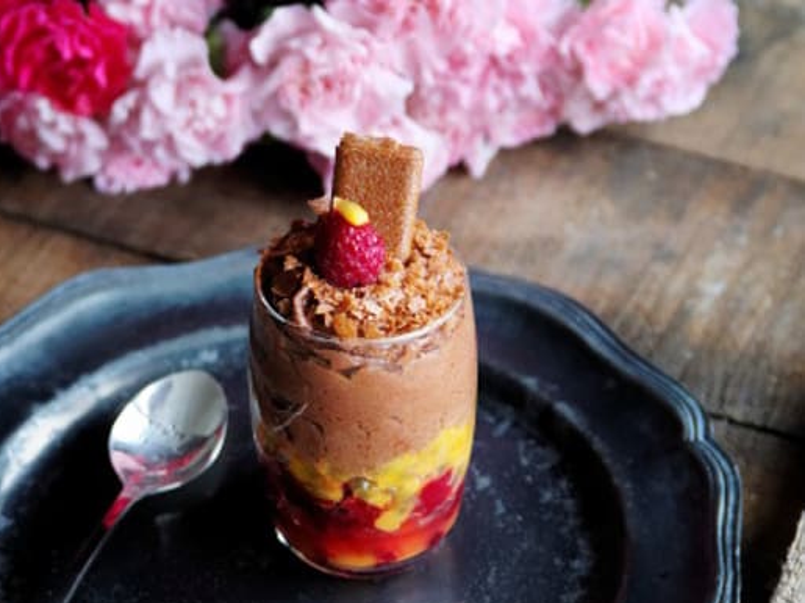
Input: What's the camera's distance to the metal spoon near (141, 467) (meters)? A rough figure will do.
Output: It's roughly 0.63 meters from the lens.
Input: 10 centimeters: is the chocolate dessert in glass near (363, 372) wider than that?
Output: no
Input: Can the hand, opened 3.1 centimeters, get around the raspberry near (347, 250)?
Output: yes
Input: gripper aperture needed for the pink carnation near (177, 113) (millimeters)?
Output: Roughly 56 millimeters.
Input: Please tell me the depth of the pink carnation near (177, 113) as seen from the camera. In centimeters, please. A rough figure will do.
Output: About 73 centimeters from the camera.
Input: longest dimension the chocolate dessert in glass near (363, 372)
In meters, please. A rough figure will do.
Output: 0.11 meters.
